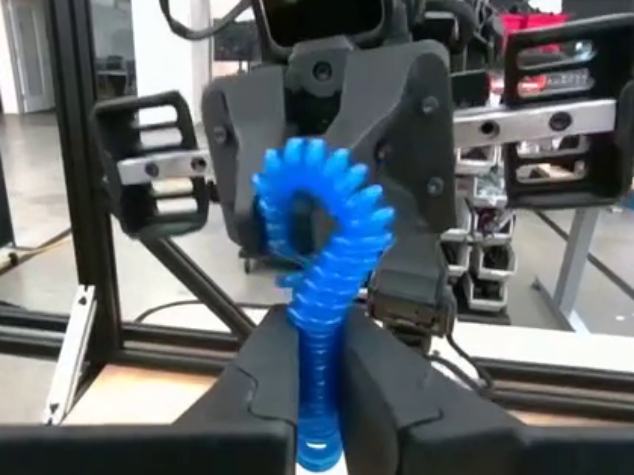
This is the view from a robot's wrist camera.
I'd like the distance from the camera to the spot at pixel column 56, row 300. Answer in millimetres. 2342
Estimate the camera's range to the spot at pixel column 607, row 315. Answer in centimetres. 260.4
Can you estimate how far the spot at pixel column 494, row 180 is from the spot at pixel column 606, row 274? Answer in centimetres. 142.9
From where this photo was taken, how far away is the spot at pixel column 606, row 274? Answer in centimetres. 303.9
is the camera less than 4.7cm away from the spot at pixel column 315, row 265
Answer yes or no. No
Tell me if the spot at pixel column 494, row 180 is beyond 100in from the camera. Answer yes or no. No
